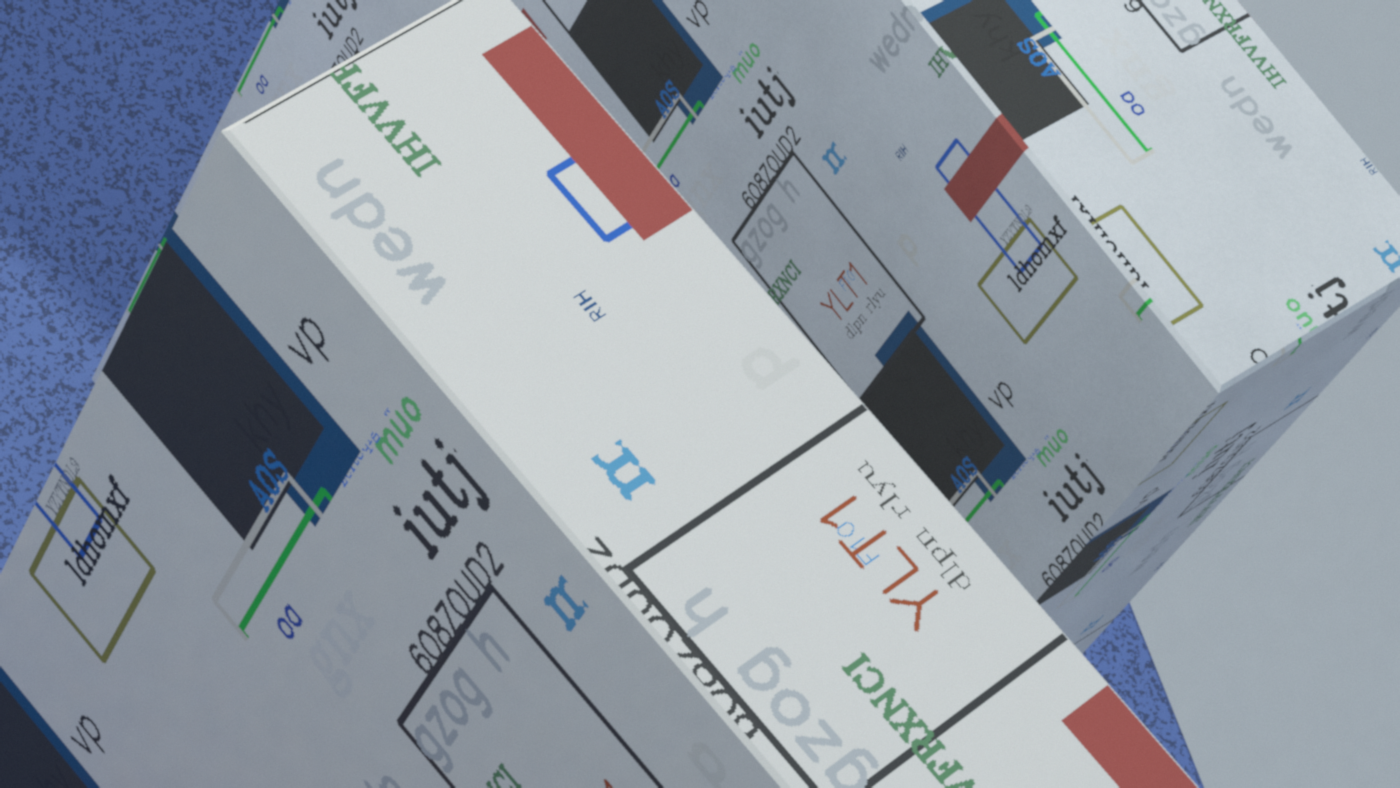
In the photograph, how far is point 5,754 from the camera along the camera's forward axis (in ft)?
2.779

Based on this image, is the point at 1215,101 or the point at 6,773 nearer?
the point at 1215,101

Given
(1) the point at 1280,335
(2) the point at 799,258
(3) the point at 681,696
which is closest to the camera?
(3) the point at 681,696

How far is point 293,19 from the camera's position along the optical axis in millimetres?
919

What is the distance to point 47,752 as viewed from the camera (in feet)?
2.740

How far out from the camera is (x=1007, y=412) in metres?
0.806

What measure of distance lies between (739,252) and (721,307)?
0.124 metres

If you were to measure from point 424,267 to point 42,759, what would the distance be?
0.573 ft

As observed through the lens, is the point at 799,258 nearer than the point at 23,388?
Yes

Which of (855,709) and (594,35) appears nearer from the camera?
(855,709)

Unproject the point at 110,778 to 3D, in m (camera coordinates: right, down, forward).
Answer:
(-0.102, 0.067, 0.823)

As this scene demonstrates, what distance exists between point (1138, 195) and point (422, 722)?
0.483 ft

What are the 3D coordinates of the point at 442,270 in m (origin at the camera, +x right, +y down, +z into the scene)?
(-0.038, -0.018, 0.705)

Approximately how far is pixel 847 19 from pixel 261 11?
0.337 meters

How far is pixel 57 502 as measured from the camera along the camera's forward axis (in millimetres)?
791

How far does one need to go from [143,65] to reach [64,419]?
98 mm

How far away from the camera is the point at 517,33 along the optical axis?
73.3cm

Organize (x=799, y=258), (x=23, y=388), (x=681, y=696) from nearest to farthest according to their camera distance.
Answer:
(x=681, y=696)
(x=799, y=258)
(x=23, y=388)

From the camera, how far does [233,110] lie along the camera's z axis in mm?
949

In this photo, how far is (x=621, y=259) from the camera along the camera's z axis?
71.8 centimetres

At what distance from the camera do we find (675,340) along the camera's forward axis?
28.10 inches

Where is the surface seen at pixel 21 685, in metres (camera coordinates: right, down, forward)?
(-0.119, 0.051, 0.830)
